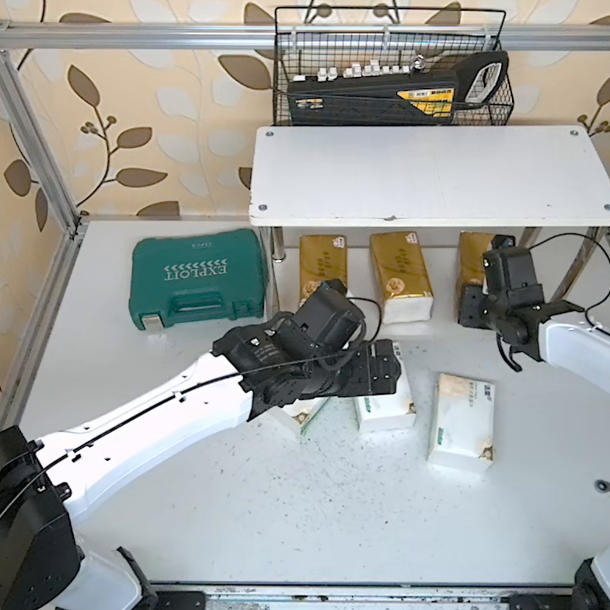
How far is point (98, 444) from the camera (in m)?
0.46
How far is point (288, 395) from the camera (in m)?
0.57
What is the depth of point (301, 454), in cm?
90.6
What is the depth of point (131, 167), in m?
1.17
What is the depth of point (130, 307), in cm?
103.3
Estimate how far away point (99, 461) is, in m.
0.45
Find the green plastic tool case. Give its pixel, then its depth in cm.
(179, 279), 106.6 cm
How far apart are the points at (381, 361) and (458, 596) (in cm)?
36.8
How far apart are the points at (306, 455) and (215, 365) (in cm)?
42.9
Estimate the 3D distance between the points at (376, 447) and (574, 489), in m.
0.29
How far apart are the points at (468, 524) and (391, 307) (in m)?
0.34
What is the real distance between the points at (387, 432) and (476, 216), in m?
0.39
